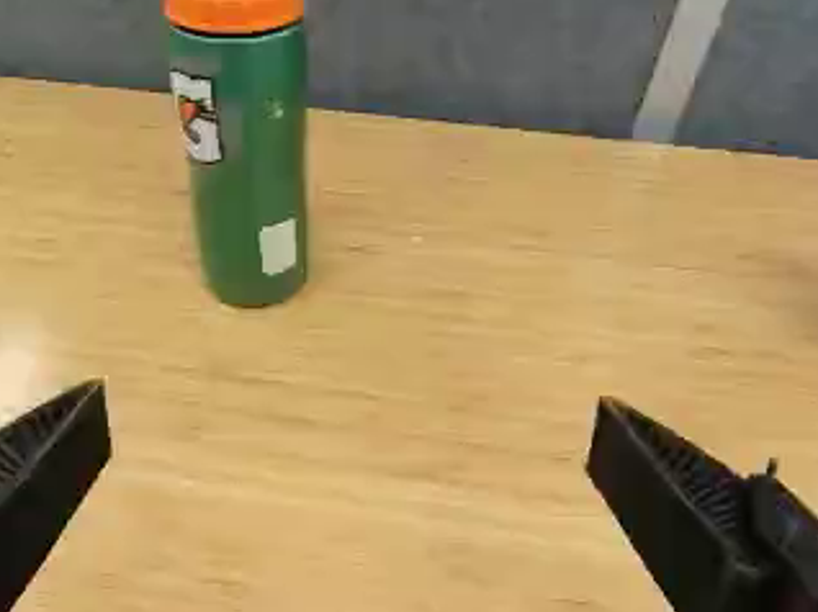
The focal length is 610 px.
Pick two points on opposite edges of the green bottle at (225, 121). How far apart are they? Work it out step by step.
True span ~ 6.8 cm
Endpoints: (181, 124), (304, 116)
Span in pixels = sqrt((304 - 181)**2 + (124 - 116)**2) = 123 px
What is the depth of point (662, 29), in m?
0.577
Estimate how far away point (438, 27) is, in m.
0.606
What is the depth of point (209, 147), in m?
0.343
